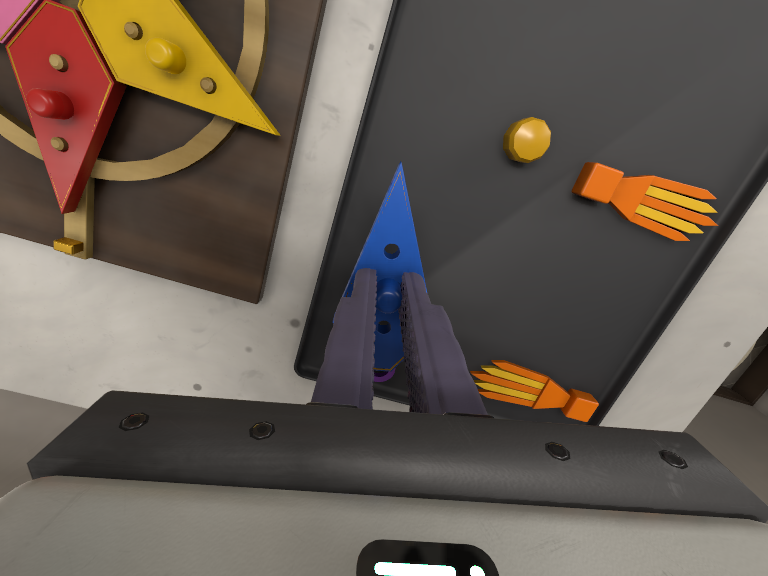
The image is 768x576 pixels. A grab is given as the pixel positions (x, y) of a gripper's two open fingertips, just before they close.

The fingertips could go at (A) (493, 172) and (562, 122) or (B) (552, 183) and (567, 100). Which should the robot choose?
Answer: A

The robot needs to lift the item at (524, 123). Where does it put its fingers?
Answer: [[519, 176], [527, 102]]

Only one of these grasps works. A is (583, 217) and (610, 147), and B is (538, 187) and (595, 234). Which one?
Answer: A

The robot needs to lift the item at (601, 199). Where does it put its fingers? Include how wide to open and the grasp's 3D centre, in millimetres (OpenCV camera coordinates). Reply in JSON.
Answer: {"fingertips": [[565, 172], [619, 191]], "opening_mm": 47, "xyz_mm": [159, -81, 271]}

